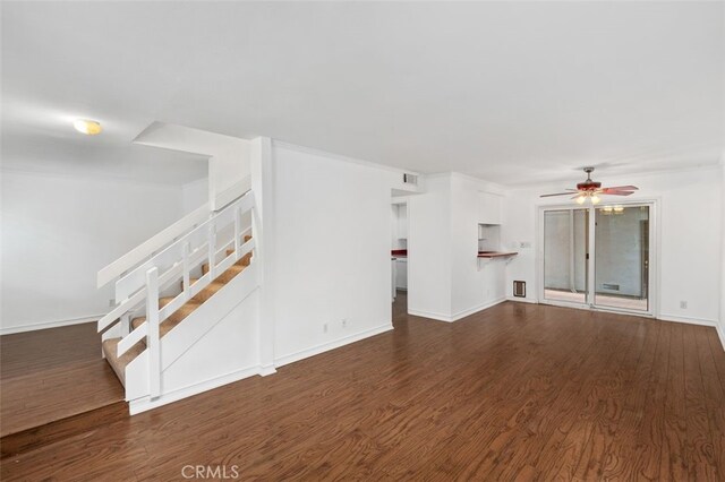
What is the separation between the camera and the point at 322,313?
173 inches

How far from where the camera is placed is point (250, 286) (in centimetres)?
369

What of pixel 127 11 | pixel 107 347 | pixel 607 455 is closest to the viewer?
pixel 127 11

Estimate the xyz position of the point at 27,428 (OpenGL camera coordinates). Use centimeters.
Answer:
(-243, -136, -251)

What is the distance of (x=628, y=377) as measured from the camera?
11.8 feet

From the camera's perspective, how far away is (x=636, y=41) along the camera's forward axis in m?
1.91

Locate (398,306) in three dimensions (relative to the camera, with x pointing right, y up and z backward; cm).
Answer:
(74, -136, -722)

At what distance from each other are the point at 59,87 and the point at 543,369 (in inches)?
199

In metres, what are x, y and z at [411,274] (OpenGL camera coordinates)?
(0.91, -0.62, -6.39)

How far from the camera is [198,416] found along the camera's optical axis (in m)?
2.88

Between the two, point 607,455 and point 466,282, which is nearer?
point 607,455

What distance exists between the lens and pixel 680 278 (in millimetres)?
5746

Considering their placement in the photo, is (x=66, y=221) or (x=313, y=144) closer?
(x=313, y=144)

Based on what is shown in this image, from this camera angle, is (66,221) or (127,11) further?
(66,221)

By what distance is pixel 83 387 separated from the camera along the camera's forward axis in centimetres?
319

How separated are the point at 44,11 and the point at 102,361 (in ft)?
11.7

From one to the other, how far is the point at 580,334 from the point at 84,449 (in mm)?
5855

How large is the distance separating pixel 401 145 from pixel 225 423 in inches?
131

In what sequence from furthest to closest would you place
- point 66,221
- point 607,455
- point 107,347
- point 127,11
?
point 66,221, point 107,347, point 607,455, point 127,11

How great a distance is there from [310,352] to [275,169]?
7.33ft

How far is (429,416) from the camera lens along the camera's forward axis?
2.87 metres

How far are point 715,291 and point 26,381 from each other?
903cm

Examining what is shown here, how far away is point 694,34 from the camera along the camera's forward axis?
6.06 ft
